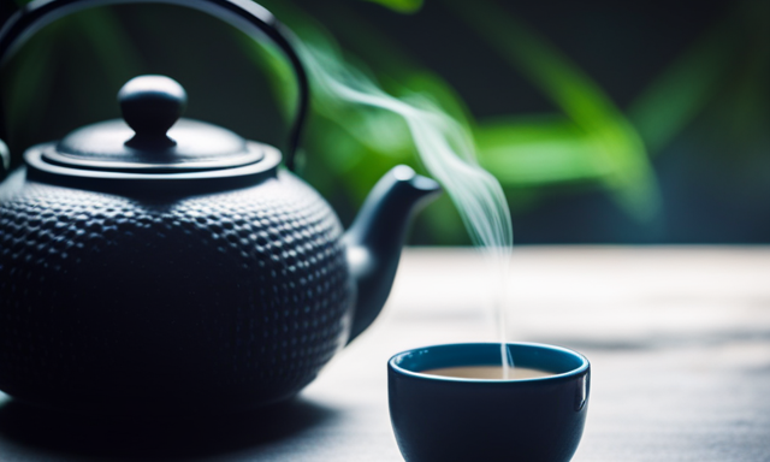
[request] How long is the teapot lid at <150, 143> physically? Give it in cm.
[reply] Roughly 9 centimetres.
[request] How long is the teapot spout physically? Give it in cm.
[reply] Roughly 8 centimetres.
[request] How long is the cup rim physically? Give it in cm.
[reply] Roughly 7 centimetres.
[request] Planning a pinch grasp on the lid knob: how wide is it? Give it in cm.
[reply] Roughly 3 centimetres.
